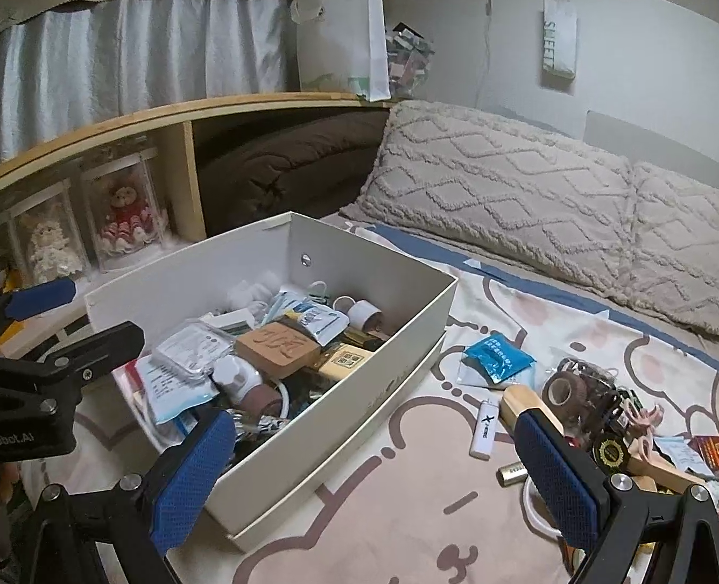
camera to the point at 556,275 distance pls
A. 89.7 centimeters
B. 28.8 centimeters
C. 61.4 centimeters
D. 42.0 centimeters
C
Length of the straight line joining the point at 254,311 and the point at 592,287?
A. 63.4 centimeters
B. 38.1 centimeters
A
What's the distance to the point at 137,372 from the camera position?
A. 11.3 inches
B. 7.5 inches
A
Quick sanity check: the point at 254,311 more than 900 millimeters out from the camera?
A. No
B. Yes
A
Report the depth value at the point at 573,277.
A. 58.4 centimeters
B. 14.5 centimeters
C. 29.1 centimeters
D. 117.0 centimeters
A
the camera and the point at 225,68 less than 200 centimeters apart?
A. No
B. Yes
B
